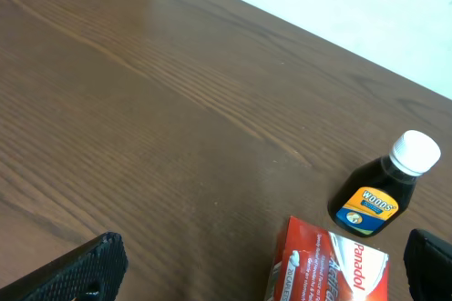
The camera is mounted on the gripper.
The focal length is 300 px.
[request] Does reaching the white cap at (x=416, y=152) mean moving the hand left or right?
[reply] Right.
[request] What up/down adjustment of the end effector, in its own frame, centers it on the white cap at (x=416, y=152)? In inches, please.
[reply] 1.1 inches down.
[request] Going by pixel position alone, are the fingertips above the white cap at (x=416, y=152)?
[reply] No.
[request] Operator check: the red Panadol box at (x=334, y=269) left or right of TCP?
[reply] Right.
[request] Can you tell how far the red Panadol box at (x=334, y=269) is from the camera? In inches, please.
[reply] ~8.5 inches.
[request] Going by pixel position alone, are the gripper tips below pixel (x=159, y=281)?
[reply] No.
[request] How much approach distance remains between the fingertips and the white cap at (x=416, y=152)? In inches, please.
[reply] ~4.7 inches.
